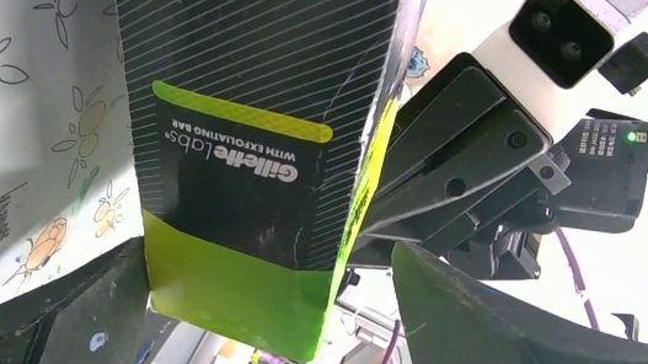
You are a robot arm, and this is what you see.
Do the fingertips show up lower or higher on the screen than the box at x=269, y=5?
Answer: lower
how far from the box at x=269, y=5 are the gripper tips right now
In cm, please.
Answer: 8.3
